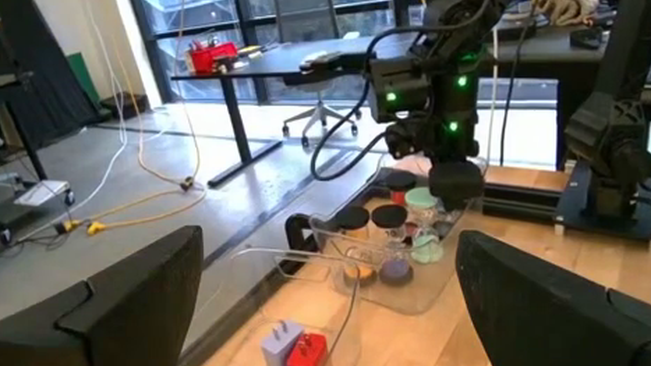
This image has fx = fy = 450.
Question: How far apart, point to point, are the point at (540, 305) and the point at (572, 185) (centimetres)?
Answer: 75 centimetres

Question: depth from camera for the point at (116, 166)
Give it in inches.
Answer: 151 inches

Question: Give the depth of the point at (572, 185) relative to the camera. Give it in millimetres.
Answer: 741 millimetres

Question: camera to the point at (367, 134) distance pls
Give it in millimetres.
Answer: 3598 millimetres

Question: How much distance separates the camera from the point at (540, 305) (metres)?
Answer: 0.08 metres

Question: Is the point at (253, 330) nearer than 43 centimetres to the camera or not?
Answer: no

